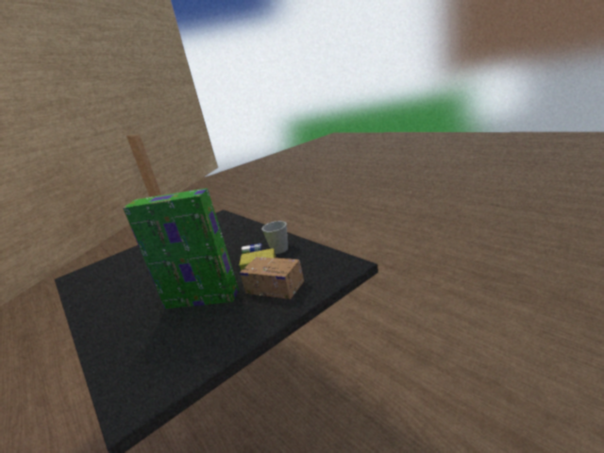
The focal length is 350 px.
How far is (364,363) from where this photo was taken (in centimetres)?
150.6

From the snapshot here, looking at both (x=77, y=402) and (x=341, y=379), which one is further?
(x=77, y=402)

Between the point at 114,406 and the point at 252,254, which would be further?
the point at 252,254

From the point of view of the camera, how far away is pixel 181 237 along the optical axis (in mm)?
814

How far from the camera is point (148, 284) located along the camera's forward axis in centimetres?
104.8

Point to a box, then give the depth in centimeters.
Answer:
(272, 276), 83.5 centimeters

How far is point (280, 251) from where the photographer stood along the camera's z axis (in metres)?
1.072

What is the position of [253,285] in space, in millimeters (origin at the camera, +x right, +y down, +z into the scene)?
(-121, 147, 877)

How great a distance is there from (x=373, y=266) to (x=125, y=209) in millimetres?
612

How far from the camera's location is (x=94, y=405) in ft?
2.133

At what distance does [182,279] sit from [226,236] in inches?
16.72

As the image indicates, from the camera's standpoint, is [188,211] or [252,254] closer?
[188,211]

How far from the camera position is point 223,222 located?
4.662 ft

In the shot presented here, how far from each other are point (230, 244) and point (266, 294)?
0.380m

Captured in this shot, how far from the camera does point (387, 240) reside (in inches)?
97.70

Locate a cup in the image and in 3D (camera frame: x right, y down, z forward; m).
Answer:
[276, 237], at (-0.074, 0.032, 1.044)

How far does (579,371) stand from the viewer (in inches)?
50.68

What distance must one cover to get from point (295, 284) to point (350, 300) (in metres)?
1.130

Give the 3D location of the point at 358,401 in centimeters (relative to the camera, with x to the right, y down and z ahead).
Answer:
(21.5, 67.1, 134.5)
